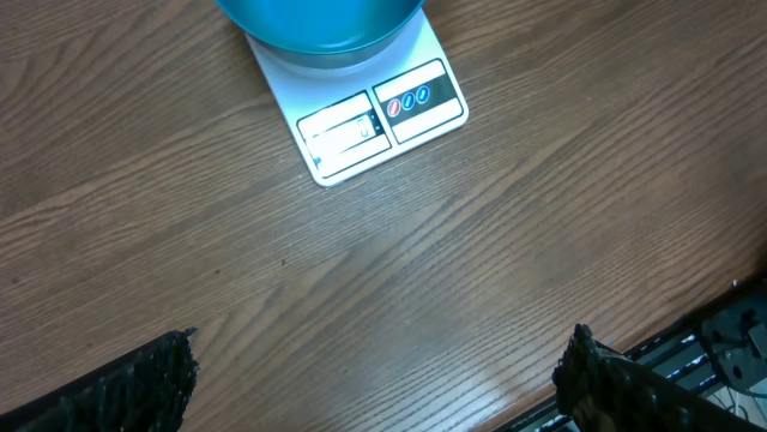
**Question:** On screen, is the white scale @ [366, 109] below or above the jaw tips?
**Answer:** above

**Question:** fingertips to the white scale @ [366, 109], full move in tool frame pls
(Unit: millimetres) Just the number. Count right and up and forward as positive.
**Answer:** [-16, 6, 275]

